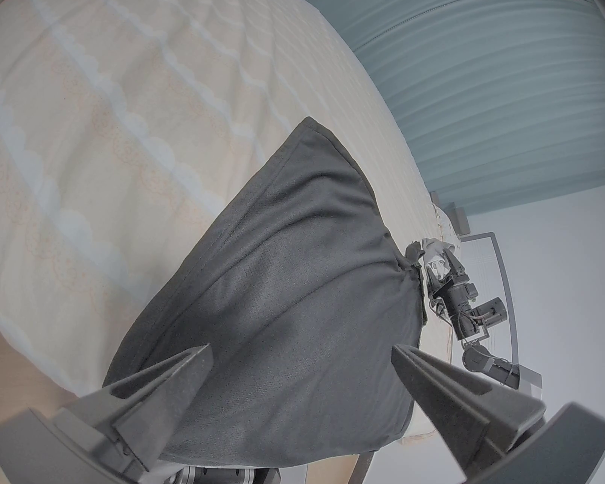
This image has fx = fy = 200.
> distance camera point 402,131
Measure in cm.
131.9 centimeters
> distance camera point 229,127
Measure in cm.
16.1 centimeters
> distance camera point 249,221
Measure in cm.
15.5 centimeters
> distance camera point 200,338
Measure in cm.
10.9 centimeters
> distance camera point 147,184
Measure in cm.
10.5 centimeters
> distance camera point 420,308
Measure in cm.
48.5 centimeters
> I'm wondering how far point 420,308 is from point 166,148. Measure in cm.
62.2 centimeters
